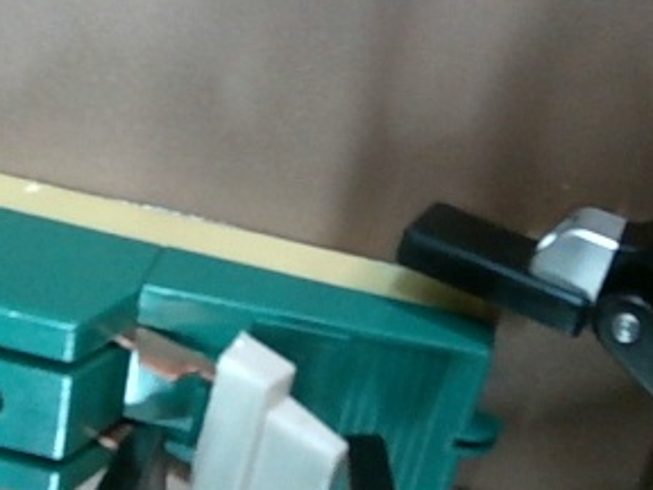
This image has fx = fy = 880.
Need depth of the white lever at [257, 450] from the camera. Measure in centimetres. Digits only.
=> 15.6
Need depth of the surface at [37, 123] from the camera. Measure in centimetres. Digits only.
=> 18.2
Need depth of the surface at [175, 237] from the camera. Measure in centimetres. Digits only.
=> 18.0
Need depth of the surface at [198, 146] from the camera. Measure in centimetres. Digits only.
=> 18.2
